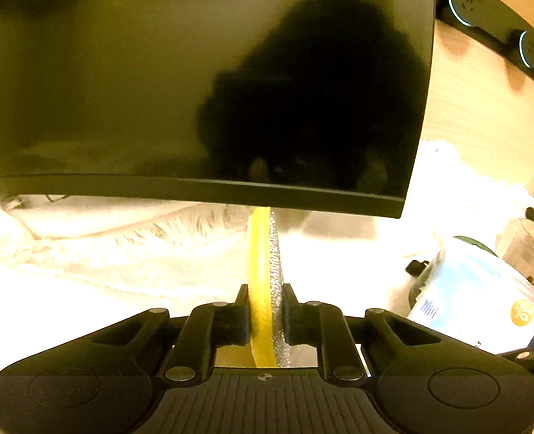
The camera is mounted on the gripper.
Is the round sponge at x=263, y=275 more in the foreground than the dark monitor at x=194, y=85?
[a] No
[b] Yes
b
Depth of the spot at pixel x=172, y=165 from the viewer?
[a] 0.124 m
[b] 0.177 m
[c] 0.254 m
b
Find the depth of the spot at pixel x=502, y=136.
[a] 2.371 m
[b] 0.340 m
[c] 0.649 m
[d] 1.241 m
b
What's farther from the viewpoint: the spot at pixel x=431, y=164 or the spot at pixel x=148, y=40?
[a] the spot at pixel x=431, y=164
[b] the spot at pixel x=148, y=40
a
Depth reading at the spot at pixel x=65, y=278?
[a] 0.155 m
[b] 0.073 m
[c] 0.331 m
a
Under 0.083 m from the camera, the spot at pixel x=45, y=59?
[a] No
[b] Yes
a
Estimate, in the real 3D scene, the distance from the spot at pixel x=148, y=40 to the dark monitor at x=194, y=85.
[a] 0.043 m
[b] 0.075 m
a
